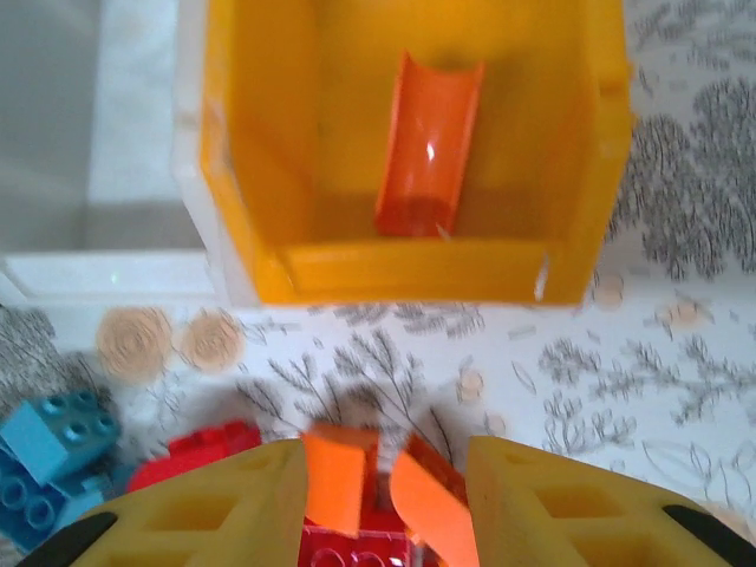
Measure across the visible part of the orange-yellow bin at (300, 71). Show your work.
Physical size ≈ 12.1 cm
Opposite edges: (201, 151), (627, 151)
Size in pixels = 627 − 201 = 426 px
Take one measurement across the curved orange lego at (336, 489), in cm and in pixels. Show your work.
Physical size ≈ 3.8 cm
Opposite edges: (334, 531), (340, 427)
Size in pixels = √((340 − 334)² + (531 − 427)²) = 104 px
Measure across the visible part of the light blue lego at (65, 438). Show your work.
Physical size ≈ 3.6 cm
Opposite edges: (34, 401), (87, 465)
Size in pixels = √((87 − 34)² + (465 − 401)²) = 83 px
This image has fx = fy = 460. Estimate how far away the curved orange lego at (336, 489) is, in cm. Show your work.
Depth = focal length × physical size ÷ size in pixels = 460 × 3.8 ÷ 104 = 16.8 cm
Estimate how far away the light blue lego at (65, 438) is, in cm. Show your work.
Depth = focal length × physical size ÷ size in pixels = 460 × 3.6 ÷ 83 = 20.0 cm
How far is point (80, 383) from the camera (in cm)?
22.6
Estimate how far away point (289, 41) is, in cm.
18.0
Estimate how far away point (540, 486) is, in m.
0.070
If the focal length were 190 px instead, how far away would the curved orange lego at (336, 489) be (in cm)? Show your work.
Depth = focal length × physical size ÷ size in pixels = 190 × 3.8 ÷ 104 = 6.9 cm
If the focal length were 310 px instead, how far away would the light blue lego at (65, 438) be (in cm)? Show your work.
Depth = focal length × physical size ÷ size in pixels = 310 × 3.6 ÷ 83 = 13.4 cm
